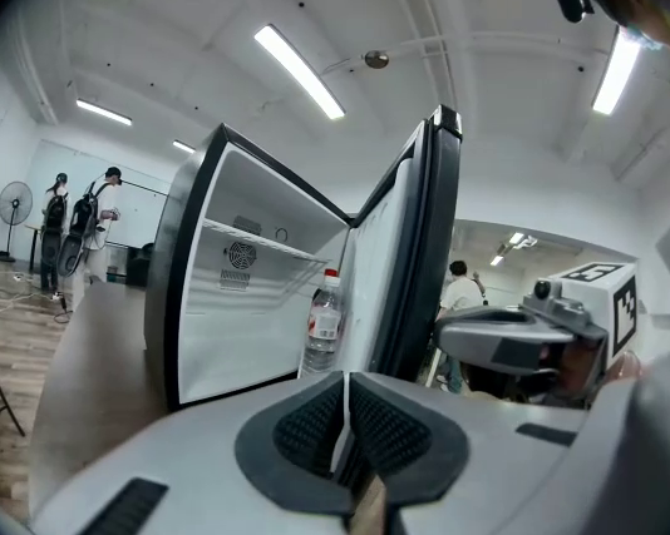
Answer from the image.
<question>Next: depth of point <295, 112> minus depth of the bottle at <323, 328>.
A: 2500 mm B: 4411 mm</question>
<answer>A</answer>
<question>Where along the depth axis is point <257, 290>, counting from the camera?
A: 391 mm B: 1219 mm C: 835 mm D: 571 mm</question>
<answer>D</answer>
<question>Quick one: depth of point <190, 148>?
A: 4947 mm B: 3101 mm C: 1219 mm D: 1944 mm</question>
<answer>B</answer>
